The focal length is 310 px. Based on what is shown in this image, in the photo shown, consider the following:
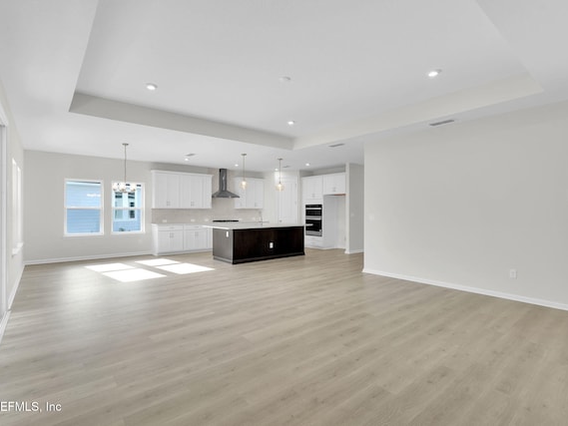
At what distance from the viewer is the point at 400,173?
577cm

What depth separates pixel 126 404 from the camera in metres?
1.95

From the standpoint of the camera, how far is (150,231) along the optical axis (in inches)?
341

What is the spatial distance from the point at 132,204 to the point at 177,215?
4.33ft

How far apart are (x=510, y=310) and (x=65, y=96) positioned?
6.15 meters

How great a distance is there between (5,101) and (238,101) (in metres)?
2.86

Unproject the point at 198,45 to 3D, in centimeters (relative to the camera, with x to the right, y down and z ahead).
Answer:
(-86, -167, 301)

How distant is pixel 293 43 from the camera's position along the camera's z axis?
119 inches

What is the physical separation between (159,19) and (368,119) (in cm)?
387

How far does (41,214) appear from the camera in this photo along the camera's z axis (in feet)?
22.8

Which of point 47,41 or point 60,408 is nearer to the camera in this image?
point 60,408

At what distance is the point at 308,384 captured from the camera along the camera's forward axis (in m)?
2.23

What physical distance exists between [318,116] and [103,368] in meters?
4.67

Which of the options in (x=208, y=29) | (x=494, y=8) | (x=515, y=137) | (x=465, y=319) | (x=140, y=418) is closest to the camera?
(x=140, y=418)

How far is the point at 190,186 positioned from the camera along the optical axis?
9.16 m

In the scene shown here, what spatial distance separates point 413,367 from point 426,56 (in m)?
3.07

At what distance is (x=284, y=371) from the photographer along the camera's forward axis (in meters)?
2.41

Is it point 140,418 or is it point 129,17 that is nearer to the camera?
point 140,418

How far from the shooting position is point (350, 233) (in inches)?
357

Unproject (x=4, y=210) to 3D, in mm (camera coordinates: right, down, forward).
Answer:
(-3351, -36, 3523)

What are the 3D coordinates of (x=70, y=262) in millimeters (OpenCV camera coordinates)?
(-5092, 1189, 7072)

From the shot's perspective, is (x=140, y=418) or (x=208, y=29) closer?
(x=140, y=418)

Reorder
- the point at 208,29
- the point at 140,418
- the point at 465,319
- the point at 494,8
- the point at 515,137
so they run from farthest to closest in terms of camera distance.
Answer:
the point at 515,137, the point at 465,319, the point at 208,29, the point at 494,8, the point at 140,418
